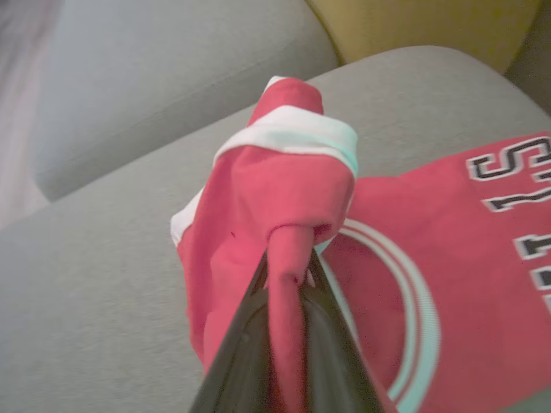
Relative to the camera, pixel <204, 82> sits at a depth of 42.7 centimeters.
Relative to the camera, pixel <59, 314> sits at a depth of 24.8 centimeters.
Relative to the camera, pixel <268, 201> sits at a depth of 8.6 centimeters.
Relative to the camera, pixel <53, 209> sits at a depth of 34.3 centimeters.
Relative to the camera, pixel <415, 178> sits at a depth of 19.6 centimeters.
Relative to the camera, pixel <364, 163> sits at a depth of 24.2 centimeters.
